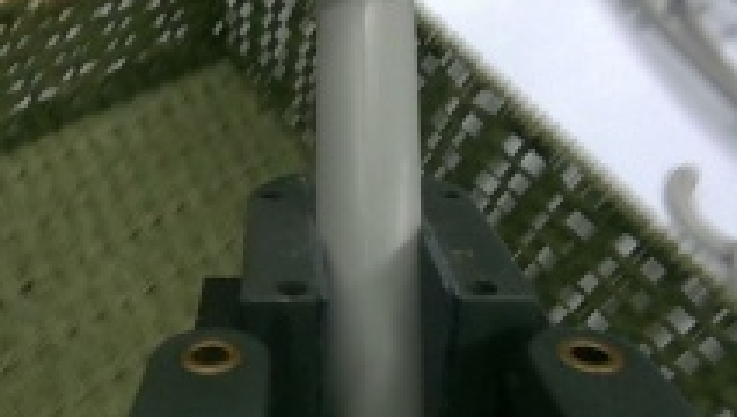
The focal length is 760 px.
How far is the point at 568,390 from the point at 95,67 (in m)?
0.33

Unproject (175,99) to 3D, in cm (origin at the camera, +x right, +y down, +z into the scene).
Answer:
(-9.7, -5.5, 36.7)

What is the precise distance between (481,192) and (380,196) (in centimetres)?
18.6

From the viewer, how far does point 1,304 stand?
0.947ft

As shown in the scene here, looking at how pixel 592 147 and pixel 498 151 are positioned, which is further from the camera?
pixel 592 147

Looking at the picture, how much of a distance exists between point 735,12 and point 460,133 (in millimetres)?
316

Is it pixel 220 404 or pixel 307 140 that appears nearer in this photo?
pixel 220 404

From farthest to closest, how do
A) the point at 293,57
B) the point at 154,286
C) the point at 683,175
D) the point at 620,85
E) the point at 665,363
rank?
the point at 620,85 > the point at 683,175 > the point at 293,57 > the point at 154,286 > the point at 665,363

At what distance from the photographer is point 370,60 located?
97 millimetres

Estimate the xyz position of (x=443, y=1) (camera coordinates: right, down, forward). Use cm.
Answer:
(4.3, -12.4, 45.3)

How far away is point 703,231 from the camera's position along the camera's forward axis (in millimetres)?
387

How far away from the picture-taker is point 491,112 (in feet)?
0.83

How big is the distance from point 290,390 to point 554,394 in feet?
0.09

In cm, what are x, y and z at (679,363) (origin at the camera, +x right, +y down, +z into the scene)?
(9.4, 4.7, 24.1)

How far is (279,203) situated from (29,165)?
0.27 metres

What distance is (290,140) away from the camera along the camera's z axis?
0.37m

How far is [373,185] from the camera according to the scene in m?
0.09

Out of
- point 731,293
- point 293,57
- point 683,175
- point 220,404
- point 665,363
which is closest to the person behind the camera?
point 220,404

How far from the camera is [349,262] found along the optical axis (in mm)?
92

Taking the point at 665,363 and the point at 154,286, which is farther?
the point at 154,286

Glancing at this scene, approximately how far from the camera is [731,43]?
478mm

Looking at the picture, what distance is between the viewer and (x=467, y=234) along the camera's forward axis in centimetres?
9.3

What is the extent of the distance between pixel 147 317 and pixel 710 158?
304 millimetres
